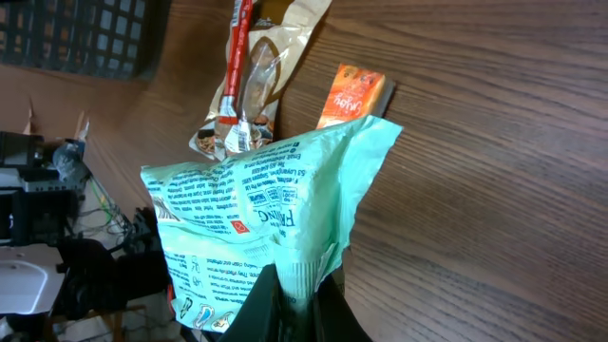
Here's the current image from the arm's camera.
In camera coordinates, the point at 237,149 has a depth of 35.9 cm.
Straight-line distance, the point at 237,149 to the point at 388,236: 19.3 cm.
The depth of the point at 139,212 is 55.2 cm.
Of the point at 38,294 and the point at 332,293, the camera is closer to the point at 332,293.
